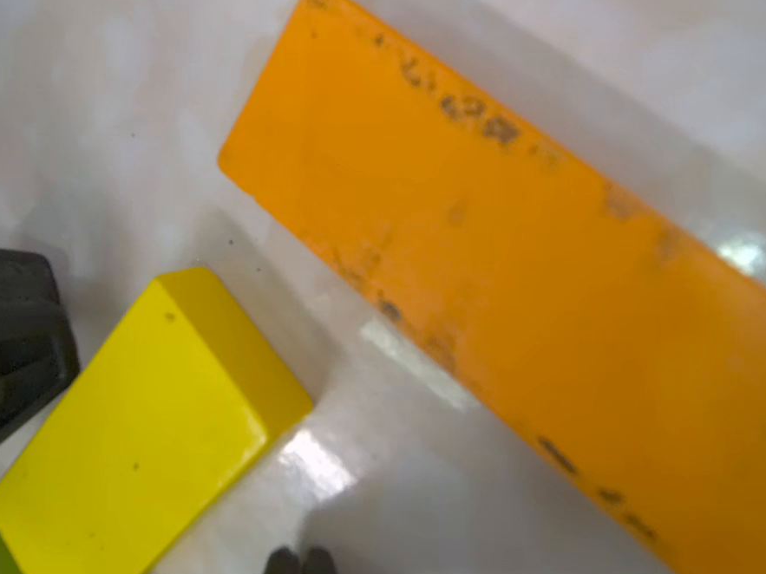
### Does the width of the short yellow block exceed 1 centimetre? Answer in JSON.
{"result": true}

### Let me know the depth of the short yellow block. (Unit: centimeters) Answer in JSON.
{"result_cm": 9.2}

